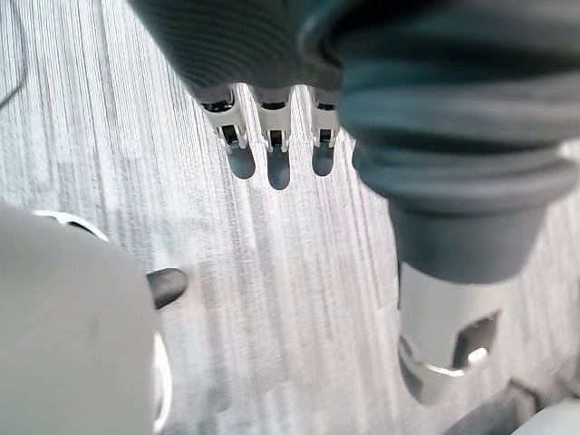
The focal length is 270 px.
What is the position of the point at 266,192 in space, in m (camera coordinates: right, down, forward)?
(-0.072, -0.075, 0.623)

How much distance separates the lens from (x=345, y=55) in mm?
49

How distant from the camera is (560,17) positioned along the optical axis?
0.04 metres

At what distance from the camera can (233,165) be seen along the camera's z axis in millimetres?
161

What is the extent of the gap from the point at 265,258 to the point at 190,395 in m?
0.29

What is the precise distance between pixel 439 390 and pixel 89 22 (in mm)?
751

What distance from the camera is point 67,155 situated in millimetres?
477

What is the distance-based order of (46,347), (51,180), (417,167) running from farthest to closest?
1. (51,180)
2. (46,347)
3. (417,167)

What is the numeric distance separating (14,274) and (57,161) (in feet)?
1.45

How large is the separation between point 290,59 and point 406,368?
9.9 centimetres

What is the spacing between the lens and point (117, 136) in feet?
1.68

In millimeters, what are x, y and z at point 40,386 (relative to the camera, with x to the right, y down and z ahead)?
(-127, 79, 133)

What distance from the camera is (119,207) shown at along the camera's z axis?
500mm

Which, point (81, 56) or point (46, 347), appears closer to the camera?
point (46, 347)

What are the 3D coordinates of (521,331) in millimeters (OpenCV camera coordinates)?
(815, 388, 1004)

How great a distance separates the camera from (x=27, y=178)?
45.2 centimetres

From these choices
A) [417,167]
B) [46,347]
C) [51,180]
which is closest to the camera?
[417,167]

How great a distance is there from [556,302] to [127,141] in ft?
5.29

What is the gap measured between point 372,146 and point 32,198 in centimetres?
60.7

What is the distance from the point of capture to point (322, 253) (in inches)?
26.15

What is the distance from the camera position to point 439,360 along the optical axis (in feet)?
0.27

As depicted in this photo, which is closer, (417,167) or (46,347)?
(417,167)

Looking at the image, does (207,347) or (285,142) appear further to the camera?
(207,347)
